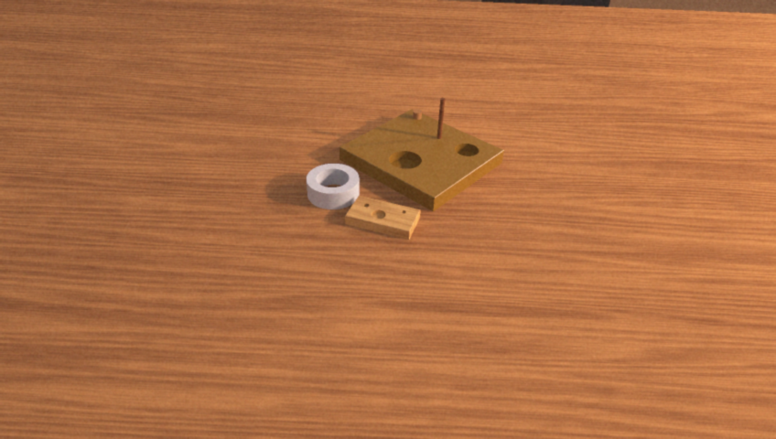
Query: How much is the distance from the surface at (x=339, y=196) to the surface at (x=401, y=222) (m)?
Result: 0.066 meters
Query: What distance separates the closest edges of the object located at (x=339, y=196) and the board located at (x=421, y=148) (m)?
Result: 0.021 meters
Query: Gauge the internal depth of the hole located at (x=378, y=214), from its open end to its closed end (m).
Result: 0.004 meters
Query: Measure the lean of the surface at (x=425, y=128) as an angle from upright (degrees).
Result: 90°
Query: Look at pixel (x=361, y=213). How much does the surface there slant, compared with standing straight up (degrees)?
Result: 89°
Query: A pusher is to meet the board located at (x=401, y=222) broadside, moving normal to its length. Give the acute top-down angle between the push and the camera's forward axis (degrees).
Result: 19°
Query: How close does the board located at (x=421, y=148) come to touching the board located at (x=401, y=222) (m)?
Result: 0.016 meters
